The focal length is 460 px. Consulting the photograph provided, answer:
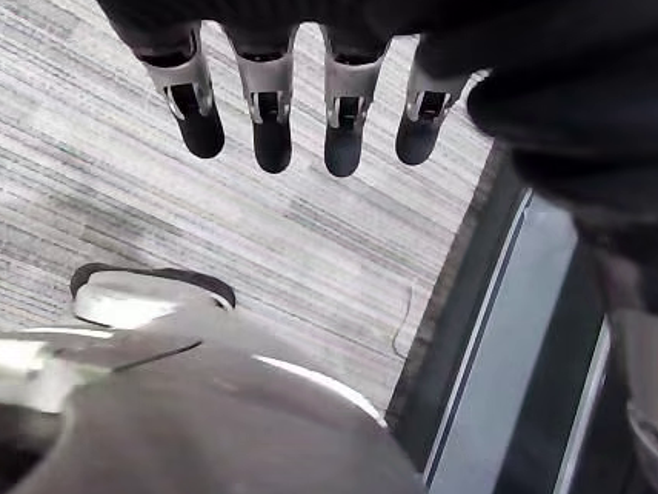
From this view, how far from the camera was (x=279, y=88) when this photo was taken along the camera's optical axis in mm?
146

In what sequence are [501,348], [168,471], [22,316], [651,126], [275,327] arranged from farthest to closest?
[275,327] > [501,348] > [22,316] > [168,471] > [651,126]

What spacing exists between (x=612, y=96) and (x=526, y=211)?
588 millimetres

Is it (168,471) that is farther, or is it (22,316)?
(22,316)

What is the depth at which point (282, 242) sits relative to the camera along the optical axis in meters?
0.628

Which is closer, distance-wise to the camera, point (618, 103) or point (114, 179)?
point (618, 103)

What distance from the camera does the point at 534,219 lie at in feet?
1.985

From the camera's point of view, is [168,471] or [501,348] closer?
[168,471]

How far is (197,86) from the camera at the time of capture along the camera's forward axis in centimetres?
13.6

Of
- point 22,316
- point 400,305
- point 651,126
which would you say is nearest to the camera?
point 651,126

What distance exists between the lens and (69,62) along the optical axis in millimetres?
541

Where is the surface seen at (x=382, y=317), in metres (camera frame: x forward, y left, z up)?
(0.681, -0.078, -0.104)

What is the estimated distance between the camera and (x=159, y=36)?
3.87 inches

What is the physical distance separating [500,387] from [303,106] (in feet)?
1.453

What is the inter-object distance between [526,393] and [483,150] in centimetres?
37.3

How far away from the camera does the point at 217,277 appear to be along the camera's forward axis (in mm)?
597

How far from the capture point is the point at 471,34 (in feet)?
0.215

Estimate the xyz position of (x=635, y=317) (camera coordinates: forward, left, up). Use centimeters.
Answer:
(7.7, -5.1, -1.2)

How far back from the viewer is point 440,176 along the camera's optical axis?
718 mm

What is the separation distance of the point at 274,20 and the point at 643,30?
0.057 metres

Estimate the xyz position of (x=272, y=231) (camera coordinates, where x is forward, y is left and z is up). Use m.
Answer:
(0.623, 0.075, 0.020)

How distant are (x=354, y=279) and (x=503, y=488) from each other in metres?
0.328

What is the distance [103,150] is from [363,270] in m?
0.364
